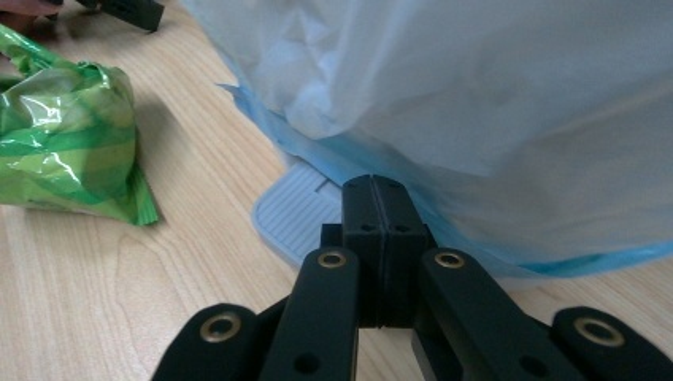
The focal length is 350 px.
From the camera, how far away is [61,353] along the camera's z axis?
0.14 m

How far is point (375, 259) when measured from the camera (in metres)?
0.08

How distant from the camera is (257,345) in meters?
0.06

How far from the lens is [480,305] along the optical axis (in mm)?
59

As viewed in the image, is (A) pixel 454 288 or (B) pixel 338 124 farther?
(B) pixel 338 124

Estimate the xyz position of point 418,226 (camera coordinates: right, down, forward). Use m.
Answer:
(0.018, 0.008, 0.078)

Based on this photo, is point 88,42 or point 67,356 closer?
point 67,356

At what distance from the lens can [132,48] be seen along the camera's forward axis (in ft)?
0.89

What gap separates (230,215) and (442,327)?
0.13 metres

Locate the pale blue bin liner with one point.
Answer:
(475, 118)

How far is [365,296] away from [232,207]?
4.37 inches

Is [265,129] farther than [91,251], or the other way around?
[91,251]

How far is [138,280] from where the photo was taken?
154mm

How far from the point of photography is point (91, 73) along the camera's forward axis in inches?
6.66

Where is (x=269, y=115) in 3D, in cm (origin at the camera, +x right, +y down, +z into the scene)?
(-2.4, -2.7, 12.2)

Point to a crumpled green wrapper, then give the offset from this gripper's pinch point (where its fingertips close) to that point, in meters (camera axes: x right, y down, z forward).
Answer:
[67, 146], offset (-0.127, -0.026, 0.038)

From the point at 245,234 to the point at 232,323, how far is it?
0.351ft

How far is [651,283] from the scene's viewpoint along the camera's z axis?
13.5 cm

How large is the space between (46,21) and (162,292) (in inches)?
12.38
